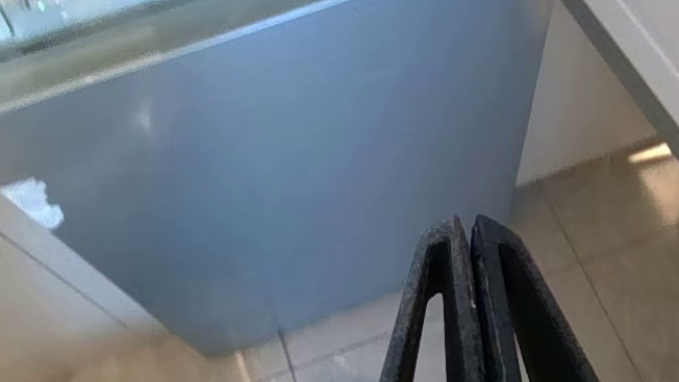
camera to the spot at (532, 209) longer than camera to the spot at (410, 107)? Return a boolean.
True

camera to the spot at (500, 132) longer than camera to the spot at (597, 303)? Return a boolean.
False

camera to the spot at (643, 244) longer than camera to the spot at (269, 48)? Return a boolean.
True

